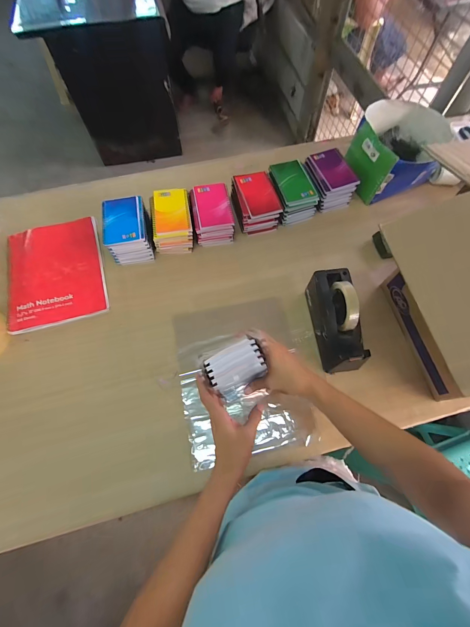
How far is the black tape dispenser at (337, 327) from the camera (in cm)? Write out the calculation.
Opposite edges: (325, 269), (348, 371)
Physical size ≈ 21.3 cm
Size in pixels = √((348 - 325)² + (371 - 269)²) = 105 px
Focal length ≈ 280 px
Depth = focal length · physical size / size in pixels = 280 · 21.3 / 105 = 56.8 cm
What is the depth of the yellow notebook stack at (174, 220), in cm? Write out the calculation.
Opposite edges: (169, 189), (175, 253)
Physical size ≈ 16.0 cm
Size in pixels = √((175 - 169)² + (253 - 189)²) = 64 px
Depth = focal length · physical size / size in pixels = 280 · 16.0 / 64 = 70.0 cm
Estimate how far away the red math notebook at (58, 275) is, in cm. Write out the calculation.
Opposite edges: (8, 286), (103, 266)
Physical size ≈ 23.3 cm
Size in pixels = √((103 - 8)² + (286 - 266)²) = 97 px
Depth = focal length · physical size / size in pixels = 280 · 23.3 / 97 = 67.3 cm
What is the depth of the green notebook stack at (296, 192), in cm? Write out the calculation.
Opposite edges: (287, 161), (303, 221)
Physical size ≈ 16.1 cm
Size in pixels = √((303 - 287)² + (221 - 161)²) = 62 px
Depth = focal length · physical size / size in pixels = 280 · 16.1 / 62 = 72.7 cm
